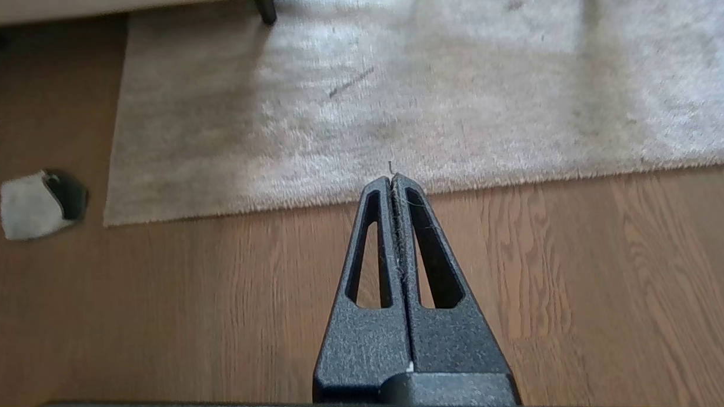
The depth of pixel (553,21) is 81.7 centimeters.
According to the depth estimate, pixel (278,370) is 63.9 centimeters from the camera.
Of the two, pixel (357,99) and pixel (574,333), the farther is pixel (357,99).
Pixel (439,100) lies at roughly 77.1 centimeters from the camera.
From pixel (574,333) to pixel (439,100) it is 48.9 centimeters.
